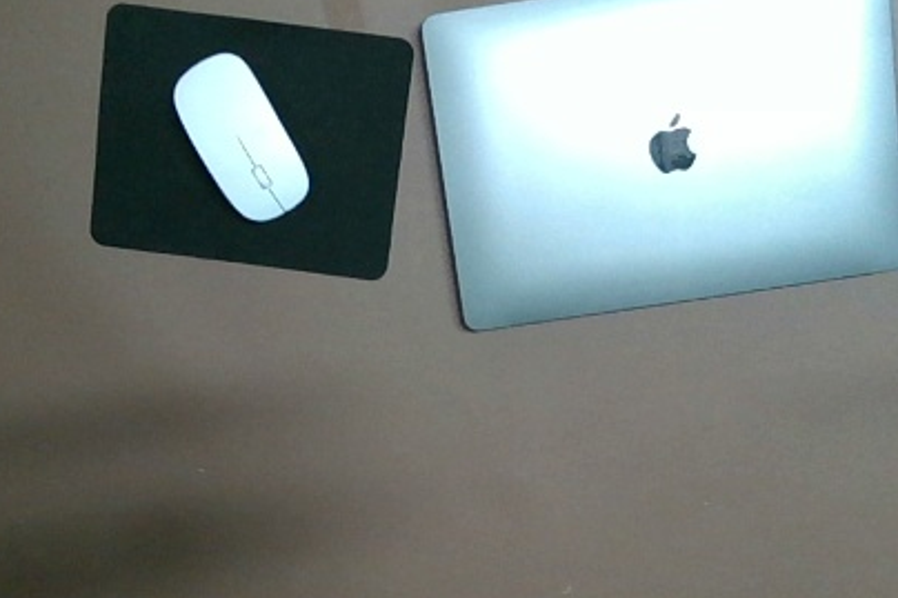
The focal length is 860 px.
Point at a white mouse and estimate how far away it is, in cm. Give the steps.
Pixel: (241, 138)
Edges: (196, 63), (282, 214)
Span in pixels = sqrt((282 - 196)^2 + (214 - 63)^2) = 174 px
Actual span: about 11.3 cm
Distance = focal length * actual span / span in pixels = 860 * 11.3 / 174 = 55.9 cm
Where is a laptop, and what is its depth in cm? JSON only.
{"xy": [670, 138], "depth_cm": 57.1}
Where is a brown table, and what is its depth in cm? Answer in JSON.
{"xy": [358, 494], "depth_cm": 61.9}
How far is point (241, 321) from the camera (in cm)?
60.2
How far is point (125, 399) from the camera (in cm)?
61.2
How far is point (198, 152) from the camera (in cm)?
56.4
